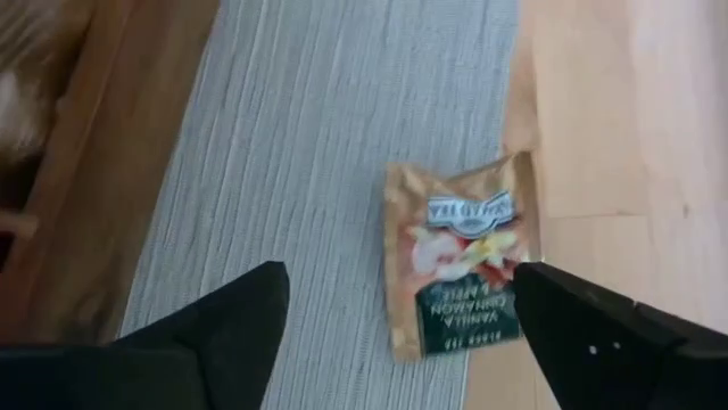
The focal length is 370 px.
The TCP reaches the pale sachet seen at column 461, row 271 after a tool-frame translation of 2.6 centimeters right, 1.8 centimeters down and 3.0 centimeters forward.
